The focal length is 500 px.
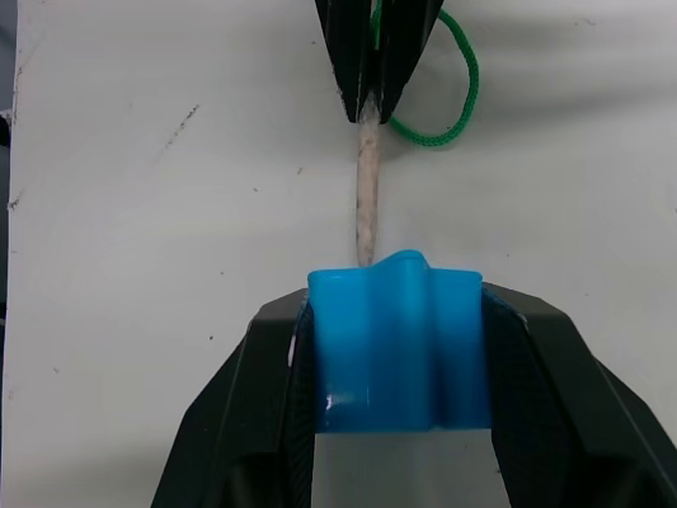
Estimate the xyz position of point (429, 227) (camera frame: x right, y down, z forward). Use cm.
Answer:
(2.2, -0.6, 11.8)

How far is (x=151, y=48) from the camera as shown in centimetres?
14.1

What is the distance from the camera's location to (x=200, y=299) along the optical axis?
0.373 feet

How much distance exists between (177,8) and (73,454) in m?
0.121

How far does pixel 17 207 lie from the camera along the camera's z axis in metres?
0.121

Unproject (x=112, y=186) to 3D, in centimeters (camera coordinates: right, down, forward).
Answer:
(-5.6, -1.7, 12.5)

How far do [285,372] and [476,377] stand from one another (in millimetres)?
36

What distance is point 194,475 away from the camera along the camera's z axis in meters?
0.058

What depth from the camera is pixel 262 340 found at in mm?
73

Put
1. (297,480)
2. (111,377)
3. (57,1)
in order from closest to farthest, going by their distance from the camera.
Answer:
(297,480), (111,377), (57,1)

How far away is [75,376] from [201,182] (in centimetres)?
5.3

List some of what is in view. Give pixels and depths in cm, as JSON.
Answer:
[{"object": "blue block", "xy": [398, 343], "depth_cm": 8.3}]

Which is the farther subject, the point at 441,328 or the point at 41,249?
the point at 41,249

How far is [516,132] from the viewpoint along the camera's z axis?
13.0 centimetres

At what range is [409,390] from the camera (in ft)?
0.262

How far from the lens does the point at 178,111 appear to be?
0.436 ft

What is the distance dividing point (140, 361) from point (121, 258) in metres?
0.025

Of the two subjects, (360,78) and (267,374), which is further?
(360,78)
